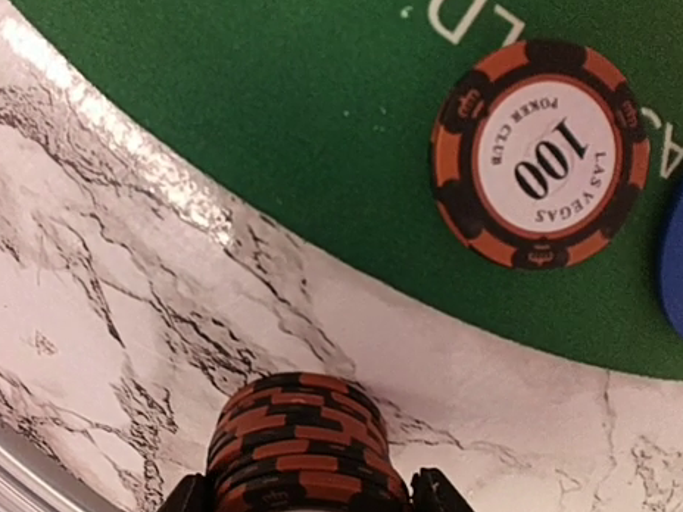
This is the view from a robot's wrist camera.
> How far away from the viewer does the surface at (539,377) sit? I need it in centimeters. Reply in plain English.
The surface at (539,377) appears at a camera distance of 10.6 centimeters.
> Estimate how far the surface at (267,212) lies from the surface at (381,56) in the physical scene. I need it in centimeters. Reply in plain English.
Straight-line distance, the surface at (381,56) to the surface at (267,212): 3.4 centimeters.
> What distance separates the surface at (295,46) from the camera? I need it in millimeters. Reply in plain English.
In this image, the depth of the surface at (295,46) is roughly 79 millimeters.
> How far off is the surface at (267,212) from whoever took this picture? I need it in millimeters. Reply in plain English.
The surface at (267,212) has a depth from the camera of 89 millimeters.
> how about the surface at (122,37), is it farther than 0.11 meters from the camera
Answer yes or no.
no
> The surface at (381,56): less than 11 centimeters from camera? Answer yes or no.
yes
